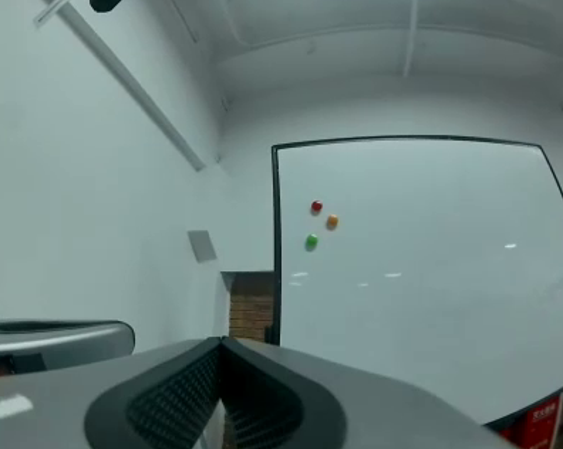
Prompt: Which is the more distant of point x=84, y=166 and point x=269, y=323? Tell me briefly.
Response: Looking at point x=84, y=166 and point x=269, y=323, the one further back is point x=269, y=323.

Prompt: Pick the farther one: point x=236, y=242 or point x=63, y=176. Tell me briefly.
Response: Of point x=236, y=242 and point x=63, y=176, the more distant from the viewpoint is point x=236, y=242.

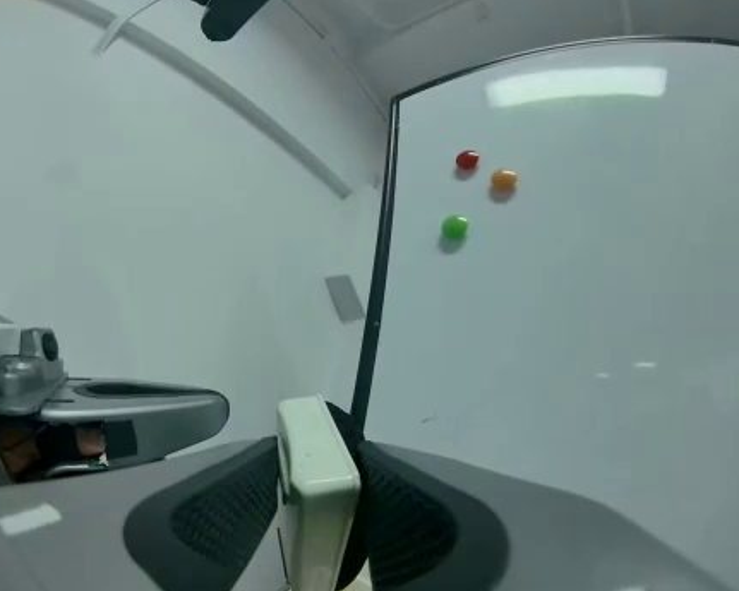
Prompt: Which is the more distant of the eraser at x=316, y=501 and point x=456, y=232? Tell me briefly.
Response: Looking at the eraser at x=316, y=501 and point x=456, y=232, the one further back is point x=456, y=232.

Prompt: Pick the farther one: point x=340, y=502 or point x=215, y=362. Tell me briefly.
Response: Of point x=340, y=502 and point x=215, y=362, the more distant from the viewpoint is point x=215, y=362.

